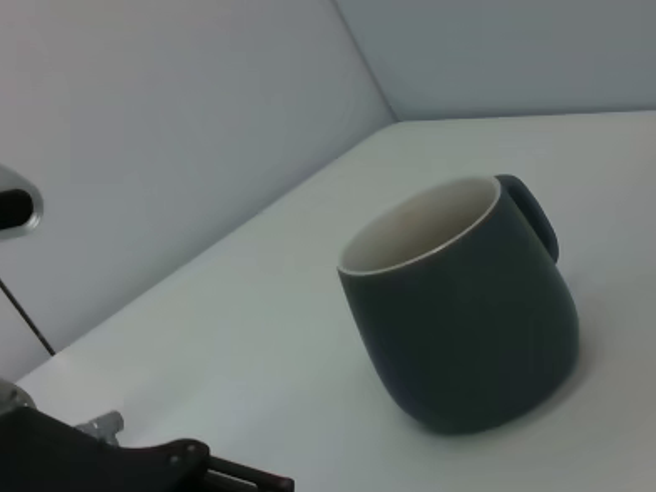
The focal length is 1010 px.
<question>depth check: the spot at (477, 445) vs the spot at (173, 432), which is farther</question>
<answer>Farther: the spot at (173, 432)</answer>
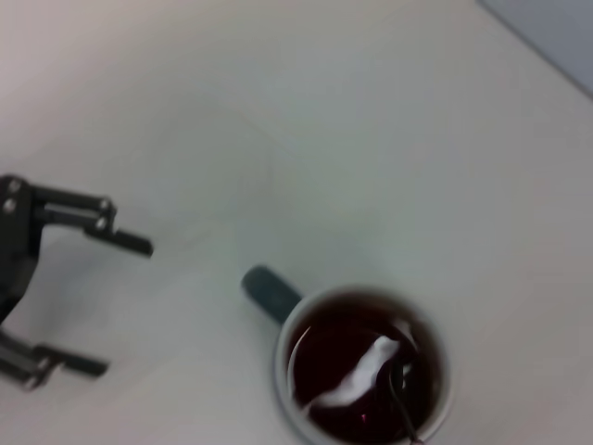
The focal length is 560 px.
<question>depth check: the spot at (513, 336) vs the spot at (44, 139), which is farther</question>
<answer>Farther: the spot at (44, 139)</answer>
